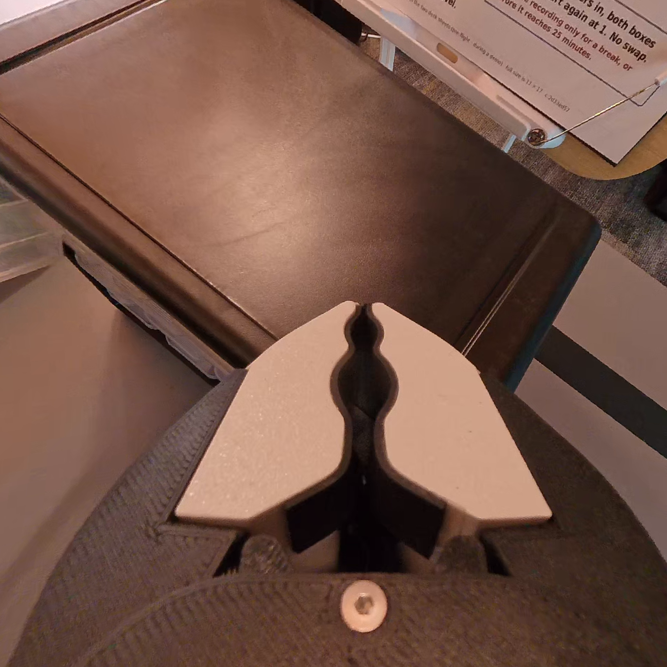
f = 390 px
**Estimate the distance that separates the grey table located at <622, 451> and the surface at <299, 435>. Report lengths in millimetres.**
414 mm

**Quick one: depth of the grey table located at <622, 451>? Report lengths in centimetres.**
35.9 cm

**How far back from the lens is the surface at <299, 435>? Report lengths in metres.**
0.080 m

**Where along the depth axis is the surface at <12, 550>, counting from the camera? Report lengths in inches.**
11.5 in

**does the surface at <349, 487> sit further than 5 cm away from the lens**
yes

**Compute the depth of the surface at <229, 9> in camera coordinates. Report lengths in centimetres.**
19.7 cm

